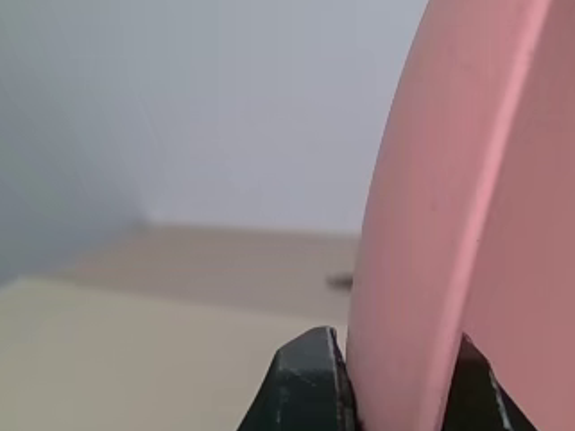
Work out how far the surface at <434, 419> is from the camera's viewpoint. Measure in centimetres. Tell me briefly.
6.3 cm or so.
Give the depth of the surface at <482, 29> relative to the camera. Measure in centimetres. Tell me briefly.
6.8 cm or so.
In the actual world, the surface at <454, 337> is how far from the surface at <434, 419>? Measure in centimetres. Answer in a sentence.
I get 0.8 cm.
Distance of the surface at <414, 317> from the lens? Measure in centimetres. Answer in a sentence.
That's 6.5 cm.
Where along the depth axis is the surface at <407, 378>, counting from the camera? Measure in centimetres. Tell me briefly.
Maybe 6.4 cm.
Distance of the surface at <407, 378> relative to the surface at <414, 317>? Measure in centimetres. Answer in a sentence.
They're about 0.6 cm apart.
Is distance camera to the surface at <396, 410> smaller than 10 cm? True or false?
True
